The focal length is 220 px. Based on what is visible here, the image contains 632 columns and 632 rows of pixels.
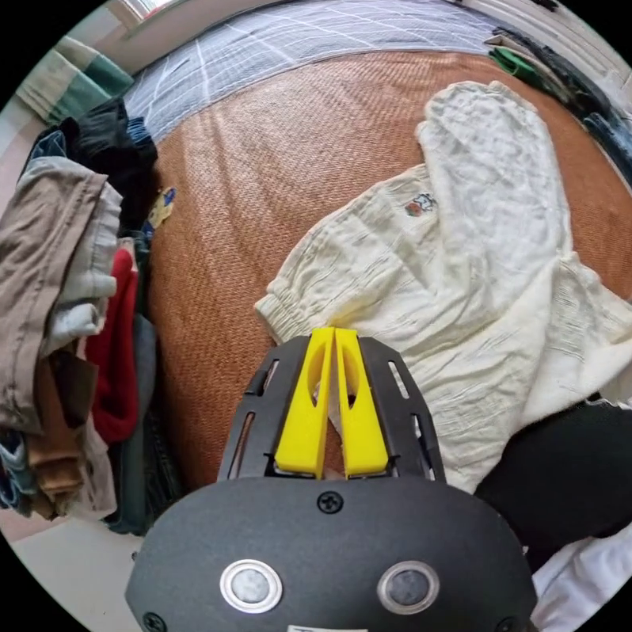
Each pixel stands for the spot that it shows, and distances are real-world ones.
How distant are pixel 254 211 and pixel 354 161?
28.9 cm

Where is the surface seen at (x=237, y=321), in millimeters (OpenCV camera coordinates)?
(-176, 12, 487)

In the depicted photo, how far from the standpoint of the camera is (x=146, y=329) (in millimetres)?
470

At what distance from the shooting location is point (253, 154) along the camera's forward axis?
57.1cm

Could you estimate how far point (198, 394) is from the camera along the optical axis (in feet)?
1.58

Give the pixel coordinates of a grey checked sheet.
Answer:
(299, 24)

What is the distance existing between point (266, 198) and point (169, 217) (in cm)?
33.6

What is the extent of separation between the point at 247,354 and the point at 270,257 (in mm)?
220

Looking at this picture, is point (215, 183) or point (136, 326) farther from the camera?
point (215, 183)

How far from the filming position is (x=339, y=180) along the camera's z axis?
19.85 inches

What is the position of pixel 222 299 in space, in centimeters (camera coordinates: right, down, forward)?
(-21.7, -4.0, 50.0)

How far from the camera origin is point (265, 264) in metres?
0.50

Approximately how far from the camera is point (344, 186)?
498mm

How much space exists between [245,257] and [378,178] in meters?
0.38

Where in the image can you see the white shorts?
(466, 284)

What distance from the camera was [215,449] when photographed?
467 millimetres

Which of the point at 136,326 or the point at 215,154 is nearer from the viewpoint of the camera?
the point at 136,326

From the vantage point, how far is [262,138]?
0.58 meters

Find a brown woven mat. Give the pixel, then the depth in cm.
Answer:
(283,159), 54.7 cm
